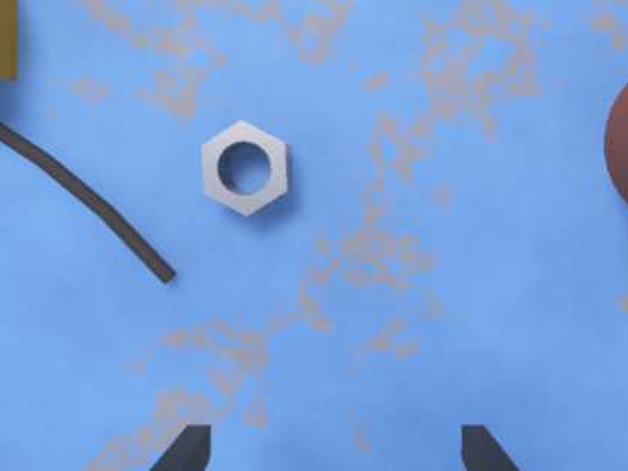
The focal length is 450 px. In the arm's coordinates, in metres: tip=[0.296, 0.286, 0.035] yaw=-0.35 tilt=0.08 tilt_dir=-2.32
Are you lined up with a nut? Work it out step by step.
Nut: at (223, 156)
Where the gripper would land: (344, 349)
Gap right in the picture ≈ -0.049 m
Gap up in the picture ≈ 0.082 m
Picture right, in the arm's axes = (cos(yaw), sin(yaw)) = (cos(-0.35), sin(-0.35)) = (0.939, -0.343)
Picture up, in the arm's axes = (-sin(yaw), cos(yaw)) = (0.343, 0.939)
Move = gap right × picture right + gap up × picture up = -0.049 × (0.939, -0.343) + 0.082 × (0.343, 0.939) = (-0.018, 0.094) m
Goal = tip + move = (0.296, 0.286) + (-0.018, 0.094) = (0.278, 0.380) m
Length of the move = √((-0.018)² + 0.094²) = 0.096 m
Lined up (within 0.02 m)? 0.096 ≥ 0.02, so no
